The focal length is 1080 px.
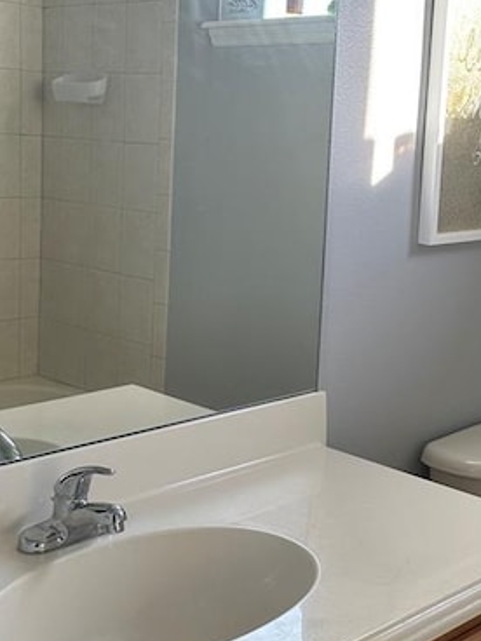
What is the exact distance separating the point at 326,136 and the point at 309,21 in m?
0.20

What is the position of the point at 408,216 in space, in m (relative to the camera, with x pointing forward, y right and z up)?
(2.11, 0.33, 0.20)

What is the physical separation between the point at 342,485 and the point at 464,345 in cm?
67

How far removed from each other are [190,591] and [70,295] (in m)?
0.46

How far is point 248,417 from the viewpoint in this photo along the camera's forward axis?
1.85 m

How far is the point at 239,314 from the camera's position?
1860mm

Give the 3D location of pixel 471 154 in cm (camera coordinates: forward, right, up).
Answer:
(221, 48, 34)

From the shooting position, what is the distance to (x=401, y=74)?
6.62 feet

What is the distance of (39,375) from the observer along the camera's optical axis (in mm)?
1577

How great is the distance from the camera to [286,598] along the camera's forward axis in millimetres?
1478

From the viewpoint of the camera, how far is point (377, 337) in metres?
2.10

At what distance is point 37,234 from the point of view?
154cm

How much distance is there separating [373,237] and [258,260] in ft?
0.91

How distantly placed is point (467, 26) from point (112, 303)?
98 cm

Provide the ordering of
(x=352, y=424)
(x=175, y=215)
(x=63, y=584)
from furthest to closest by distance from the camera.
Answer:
(x=352, y=424)
(x=175, y=215)
(x=63, y=584)

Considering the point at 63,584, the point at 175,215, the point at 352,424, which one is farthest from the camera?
the point at 352,424

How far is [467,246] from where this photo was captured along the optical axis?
2.28 m

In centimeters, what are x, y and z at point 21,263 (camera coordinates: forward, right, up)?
(154, -31, 8)

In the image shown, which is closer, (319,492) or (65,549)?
(65,549)

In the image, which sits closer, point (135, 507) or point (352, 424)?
point (135, 507)

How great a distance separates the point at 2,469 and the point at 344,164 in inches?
32.8

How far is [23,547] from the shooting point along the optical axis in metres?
1.44

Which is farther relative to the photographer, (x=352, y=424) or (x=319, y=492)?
(x=352, y=424)
